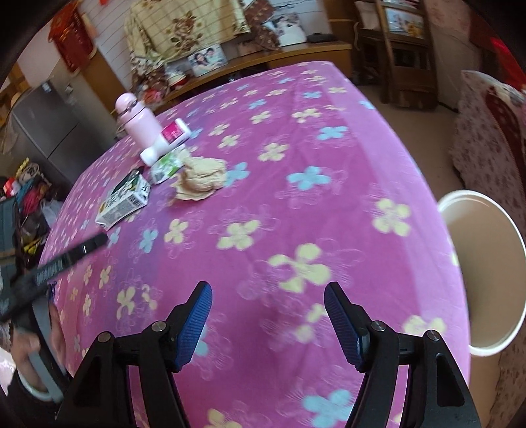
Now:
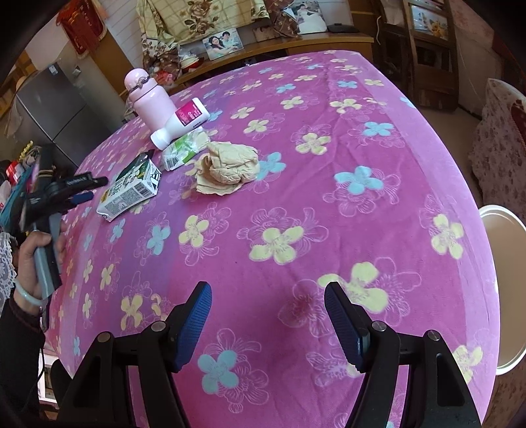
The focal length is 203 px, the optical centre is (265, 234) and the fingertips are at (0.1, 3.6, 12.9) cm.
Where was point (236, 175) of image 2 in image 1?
[207, 183]
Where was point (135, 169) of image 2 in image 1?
[128, 183]
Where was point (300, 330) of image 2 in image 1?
[255, 302]
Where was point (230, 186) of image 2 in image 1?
[204, 193]
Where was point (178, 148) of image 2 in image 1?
[164, 164]
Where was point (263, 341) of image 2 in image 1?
[228, 314]
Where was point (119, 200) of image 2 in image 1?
[115, 210]
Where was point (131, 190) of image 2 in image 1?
[125, 201]
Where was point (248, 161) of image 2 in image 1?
[215, 171]
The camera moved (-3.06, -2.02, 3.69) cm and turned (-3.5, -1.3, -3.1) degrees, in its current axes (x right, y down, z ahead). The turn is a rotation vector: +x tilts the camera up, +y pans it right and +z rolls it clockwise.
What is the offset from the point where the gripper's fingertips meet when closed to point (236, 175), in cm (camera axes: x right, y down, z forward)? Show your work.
Match in image 1: (207, 183)
Lens distortion: too large to triangulate
Estimated depth ~ 18.0 cm
Right of the camera = (x - centre x) * depth / focal length = (236 - 265) * 18.0 / 203 = -2.6 cm
Down from the camera = (y - centre y) * depth / focal length = (175 - 234) * 18.0 / 203 = -5.2 cm
From the fingertips = (right, down, depth) - fingertips = (-2.6, -5.2, 18.0) - (0.1, 3.6, 12.9) = (-2.7, -8.8, 5.1) cm
Between the fingers? no
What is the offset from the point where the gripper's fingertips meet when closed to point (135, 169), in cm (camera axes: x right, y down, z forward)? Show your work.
Match in image 1: (128, 183)
Lens distortion: too large to triangulate
Estimated depth ~ 24.1 cm
Right of the camera ~ -18.9 cm
Down from the camera ~ -9.4 cm
From the fingertips = (right, down, depth) - fingertips = (-18.9, -9.4, 24.1) - (0.1, 3.6, 12.9) = (-19.0, -13.0, 11.2) cm
Between the fingers? no
